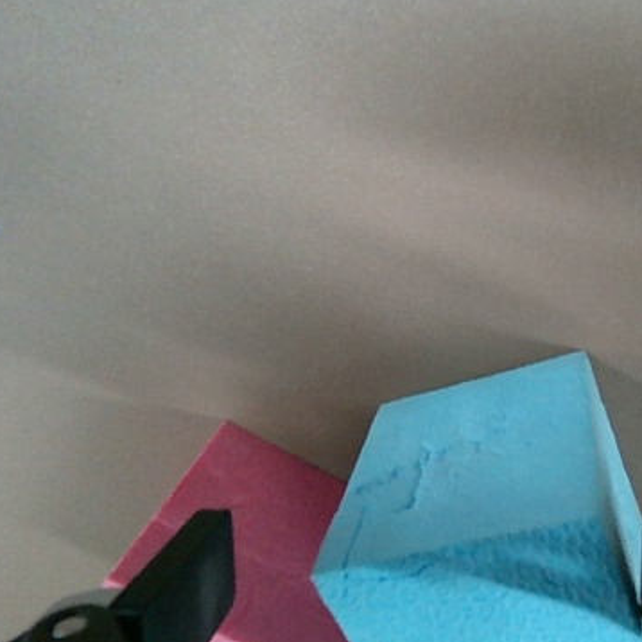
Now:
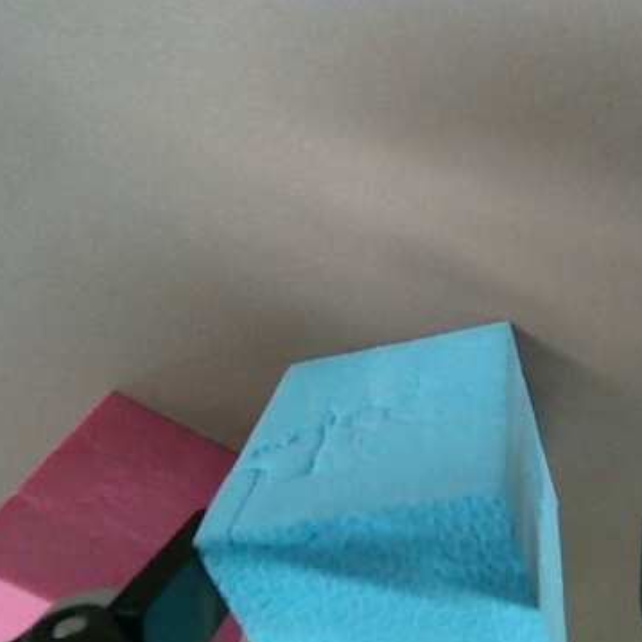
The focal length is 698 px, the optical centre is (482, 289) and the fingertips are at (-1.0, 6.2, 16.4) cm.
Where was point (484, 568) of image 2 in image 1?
[584, 591]
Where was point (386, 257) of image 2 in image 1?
[457, 284]
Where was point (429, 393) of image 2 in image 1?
[516, 426]
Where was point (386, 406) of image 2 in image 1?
[476, 440]
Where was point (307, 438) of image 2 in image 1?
[405, 474]
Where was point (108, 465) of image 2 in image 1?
[230, 492]
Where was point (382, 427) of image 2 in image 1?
[475, 461]
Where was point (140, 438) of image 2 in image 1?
[256, 466]
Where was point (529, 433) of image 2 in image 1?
[613, 458]
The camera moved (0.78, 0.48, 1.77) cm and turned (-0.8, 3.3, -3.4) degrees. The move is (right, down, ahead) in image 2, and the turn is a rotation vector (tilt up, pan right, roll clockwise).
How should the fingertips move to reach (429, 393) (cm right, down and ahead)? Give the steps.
Match in image 1: (516, 426)
Lens distortion: small
Without the rotation = (516, 426) rotated by (0.8, -3.3, 3.4) degrees = (468, 416)
Shift in x = 468 - 429 = 39 px
Pixels from centre = 468 - 482 = -14 px
Depth = (focal length × move right - pixels from centre × move ahead) / shift = (698 × 0.78 - (-14) × 1.77) / 39 = (544.44 - (-24.78)) / 39 = 569.22 / 39 = 14.6 cm
Right of the camera = (x - centre x) × depth / focal length = (429 - 482) × 14.6 / 698 = -1.1 cm
Down from the camera = (y - centre y) × depth / focal length = (393 - 289) × 14.6 / 698 = 2.2 cm
From the fingertips = (right, down, depth) - fingertips = (-1.1, 2.2, 14.6) - (-1.0, 6.2, 16.4) = (-0.1, -4.0, -1.8) cm
Would closing now pinch that exact spot? no
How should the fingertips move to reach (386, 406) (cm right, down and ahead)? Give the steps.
Match in image 1: (476, 440)
Lens distortion: small
Without the rotation = (476, 440) rotated by (0.8, -3.3, 3.4) degrees = (427, 428)
Shift in x = 427 - 386 = 41 px
Pixels from centre = 427 - 482 = -55 px
Depth = (focal length × move right - pixels from centre × move ahead) / shift = (698 × 0.78 - (-55) × 1.77) / 41 = (544.44 - (-97.35)) / 41 = 641.79 / 41 = 15.7 cm
Right of the camera = (x - centre x) × depth / focal length = (386 - 482) × 15.7 / 698 = -2.2 cm
Down from the camera = (y - centre y) × depth / focal length = (406 - 289) × 15.7 / 698 = 2.6 cm
From the fingertips = (right, down, depth) - fingertips = (-2.2, 2.6, 15.7) - (-1.0, 6.2, 16.4) = (-1.2, -3.6, -0.7) cm
Would closing now pinch that exact spot? no
